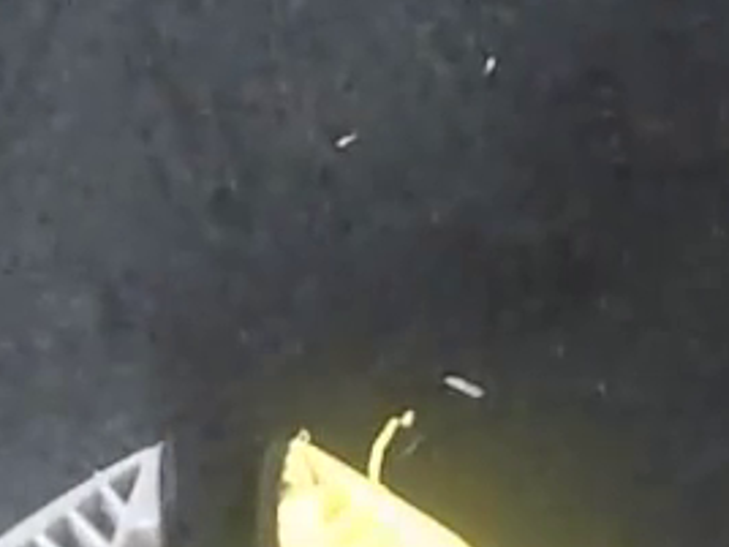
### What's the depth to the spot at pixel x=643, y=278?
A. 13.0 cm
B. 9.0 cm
A

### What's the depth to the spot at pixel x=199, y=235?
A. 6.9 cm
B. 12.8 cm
B

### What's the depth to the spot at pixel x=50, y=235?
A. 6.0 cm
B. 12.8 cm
B

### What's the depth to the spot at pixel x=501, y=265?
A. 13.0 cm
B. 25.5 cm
A

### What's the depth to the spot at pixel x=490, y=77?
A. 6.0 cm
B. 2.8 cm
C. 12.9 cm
C

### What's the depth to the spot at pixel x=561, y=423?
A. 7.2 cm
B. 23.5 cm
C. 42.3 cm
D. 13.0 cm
D

